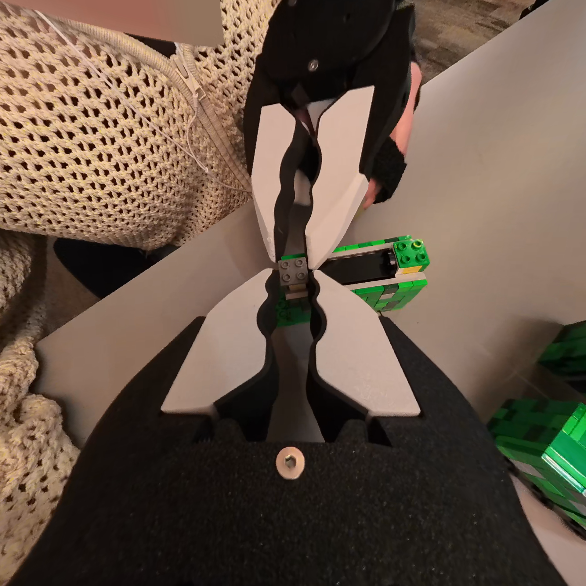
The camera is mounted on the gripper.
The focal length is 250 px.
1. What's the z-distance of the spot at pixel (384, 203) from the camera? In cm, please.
21.9 centimetres from the camera.
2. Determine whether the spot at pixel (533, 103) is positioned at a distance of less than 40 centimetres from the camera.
yes
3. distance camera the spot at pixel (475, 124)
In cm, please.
It's roughly 23.8 centimetres from the lens.
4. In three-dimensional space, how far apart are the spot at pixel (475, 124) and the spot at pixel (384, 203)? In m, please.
Just about 0.127 metres.
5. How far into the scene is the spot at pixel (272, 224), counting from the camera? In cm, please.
I'd say 14.5 centimetres.
